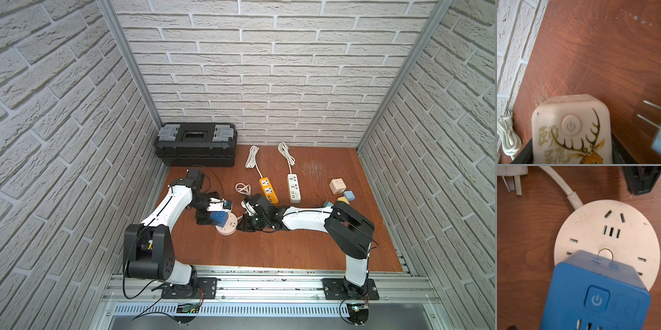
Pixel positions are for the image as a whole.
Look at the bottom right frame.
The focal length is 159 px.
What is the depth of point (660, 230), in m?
0.19
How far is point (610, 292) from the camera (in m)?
0.10
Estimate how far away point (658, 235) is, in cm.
18.7
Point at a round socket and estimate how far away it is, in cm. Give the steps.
Position in the image: (616, 225)
Edge pixels: (561, 226), (660, 253)
Size in the image = sqrt((660 - 561)^2 + (253 - 226)^2) = 103 px
True size: about 10.8 cm
Depth = focal length * true size / size in the image = 159 * 10.8 / 103 = 16.7 cm
